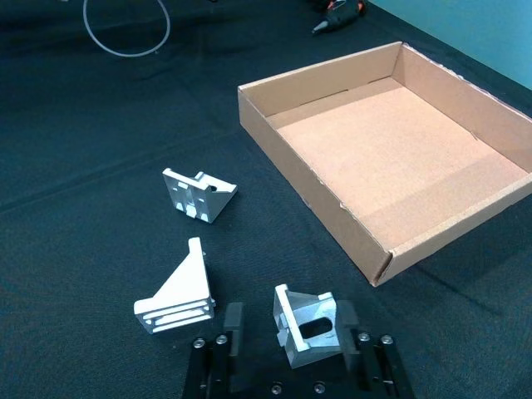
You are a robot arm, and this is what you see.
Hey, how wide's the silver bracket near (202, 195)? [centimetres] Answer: 4.7 centimetres
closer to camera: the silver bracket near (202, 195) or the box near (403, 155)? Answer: the silver bracket
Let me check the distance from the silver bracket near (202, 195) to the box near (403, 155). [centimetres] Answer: 18.8 centimetres
